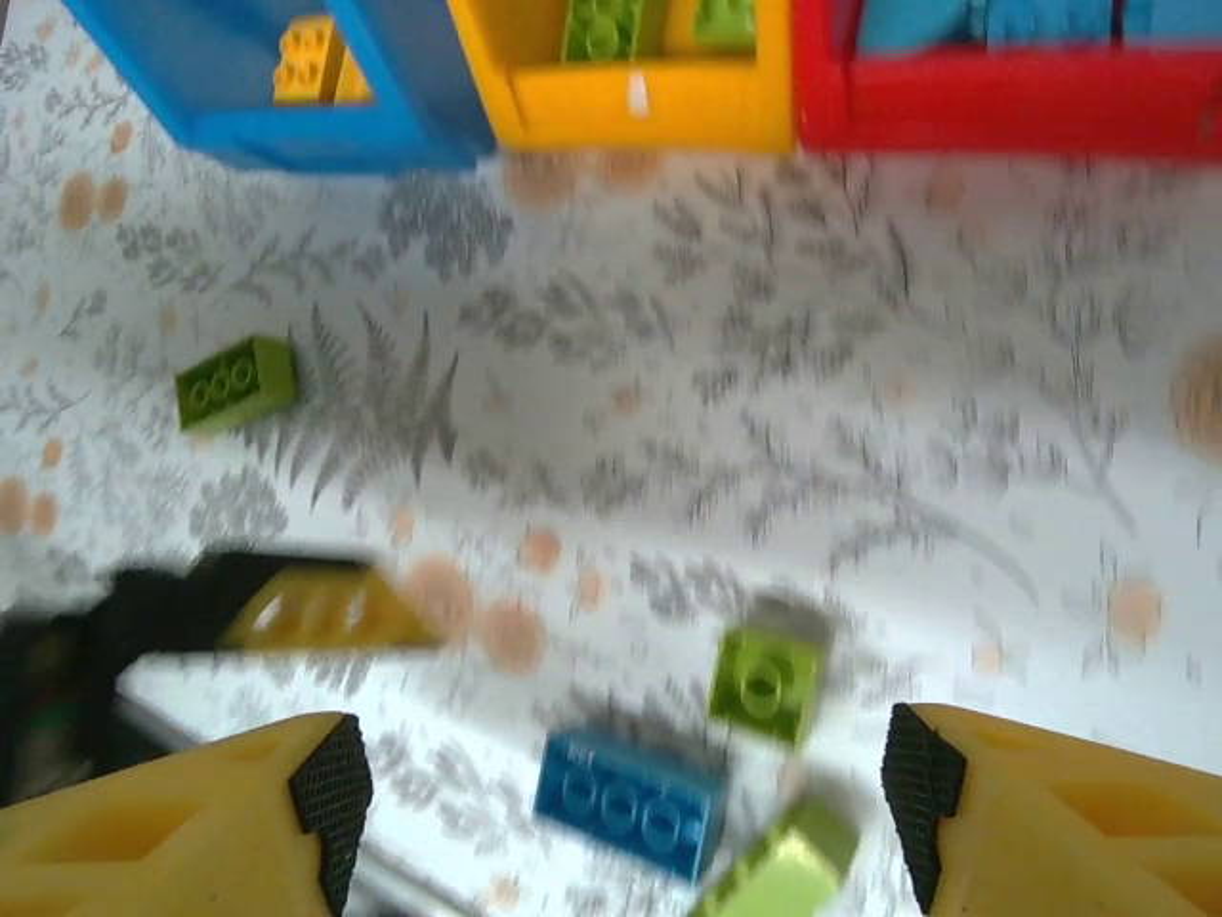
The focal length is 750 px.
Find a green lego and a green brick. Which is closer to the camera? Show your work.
Green lego: pixel (604, 29), depth ~ 27.9 cm
Green brick: pixel (243, 383), depth ~ 36.1 cm
Compare the depths: 27.9 < 36.1
Closer: green lego
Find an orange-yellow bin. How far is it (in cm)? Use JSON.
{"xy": [690, 96], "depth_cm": 24.3}
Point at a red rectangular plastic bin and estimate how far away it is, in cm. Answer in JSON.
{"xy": [1142, 104], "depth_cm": 18.7}
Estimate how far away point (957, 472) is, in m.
0.236
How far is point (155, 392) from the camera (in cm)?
42.4
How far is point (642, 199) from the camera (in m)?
0.294
